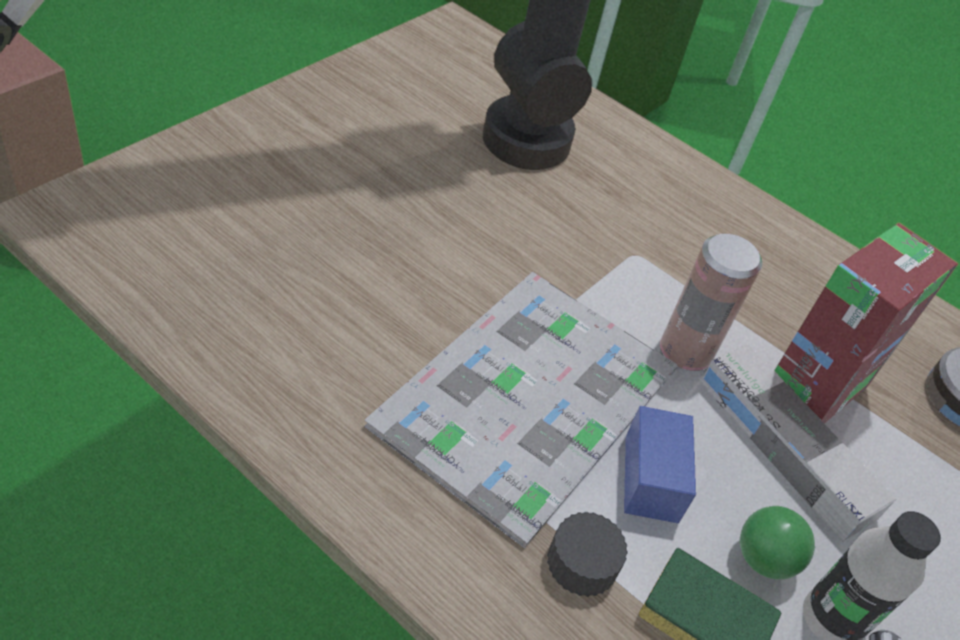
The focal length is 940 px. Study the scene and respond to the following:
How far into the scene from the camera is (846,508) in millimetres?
770

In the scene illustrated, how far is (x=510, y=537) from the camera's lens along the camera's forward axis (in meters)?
0.742

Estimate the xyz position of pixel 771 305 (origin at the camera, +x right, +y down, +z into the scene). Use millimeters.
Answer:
(298, -15, 966)

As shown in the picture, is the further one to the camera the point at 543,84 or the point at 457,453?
the point at 543,84

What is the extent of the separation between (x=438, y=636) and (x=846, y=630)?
0.994 ft

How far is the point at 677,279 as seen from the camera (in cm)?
97.1

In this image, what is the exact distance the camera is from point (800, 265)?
3.331 ft

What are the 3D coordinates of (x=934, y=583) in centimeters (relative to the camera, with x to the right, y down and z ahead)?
(37.2, 21.6, 77.3)

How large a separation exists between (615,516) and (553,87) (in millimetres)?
454

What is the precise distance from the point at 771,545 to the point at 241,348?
1.535ft

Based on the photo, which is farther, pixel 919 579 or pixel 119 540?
pixel 119 540

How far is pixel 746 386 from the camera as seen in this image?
839mm

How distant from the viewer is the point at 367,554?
2.347ft

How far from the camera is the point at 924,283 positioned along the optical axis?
0.760 meters

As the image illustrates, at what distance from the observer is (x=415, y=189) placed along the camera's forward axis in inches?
39.51

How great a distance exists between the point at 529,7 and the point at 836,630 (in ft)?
2.095

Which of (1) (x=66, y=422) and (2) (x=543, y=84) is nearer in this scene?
(2) (x=543, y=84)
